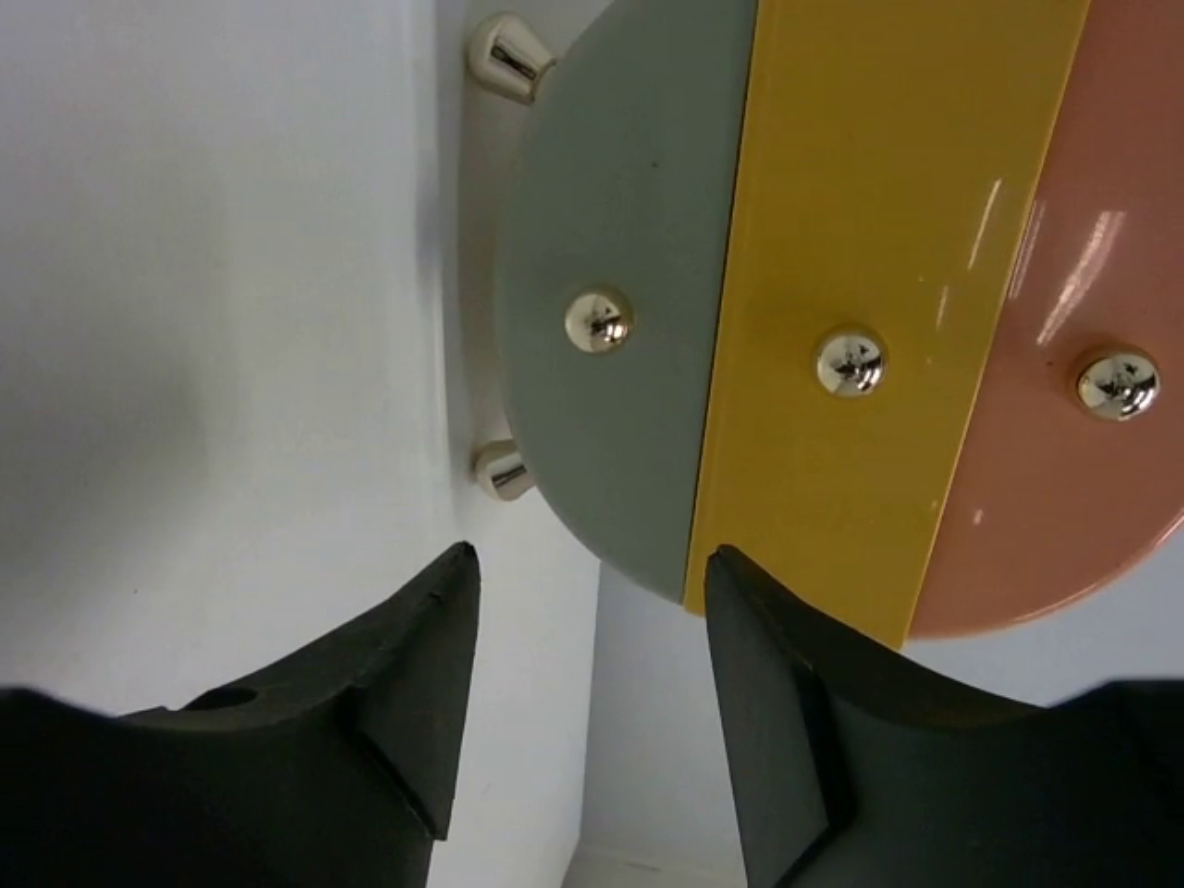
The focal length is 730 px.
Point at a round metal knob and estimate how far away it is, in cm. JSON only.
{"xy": [1120, 383], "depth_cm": 20.3}
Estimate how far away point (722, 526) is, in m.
0.26
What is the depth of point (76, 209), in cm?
12.2
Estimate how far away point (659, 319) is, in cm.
23.8
